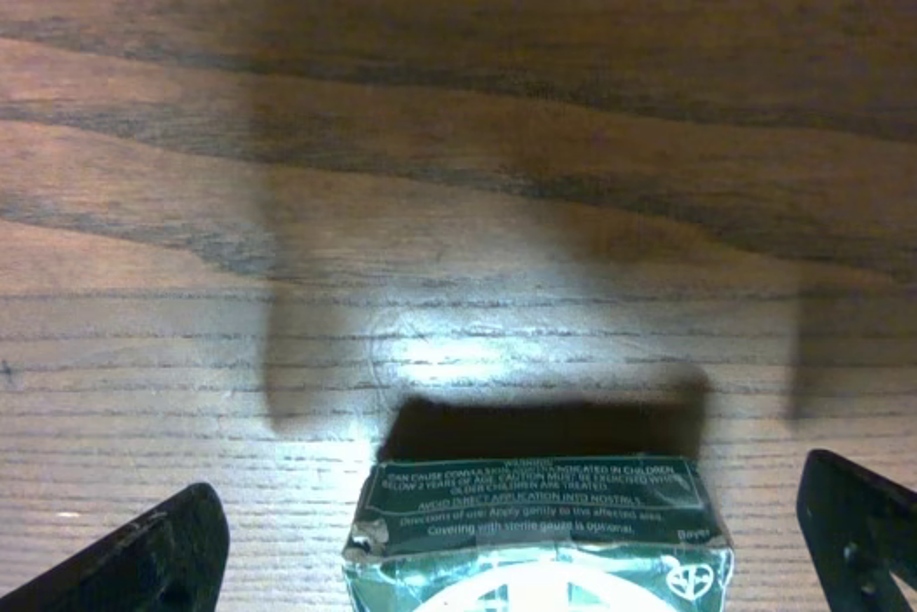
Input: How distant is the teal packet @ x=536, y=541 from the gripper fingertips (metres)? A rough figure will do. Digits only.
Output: 0.01
